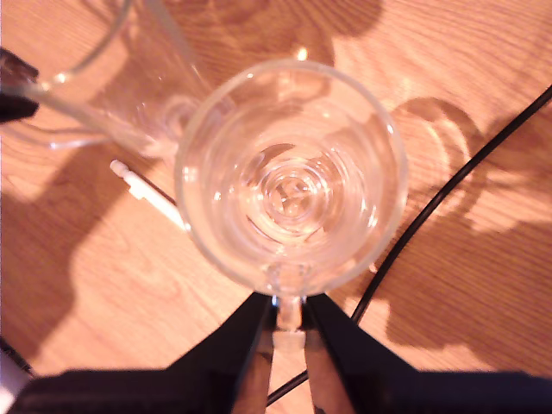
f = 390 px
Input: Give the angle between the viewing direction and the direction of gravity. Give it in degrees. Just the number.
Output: 18
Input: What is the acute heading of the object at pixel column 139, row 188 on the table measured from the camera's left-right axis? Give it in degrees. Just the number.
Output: 38
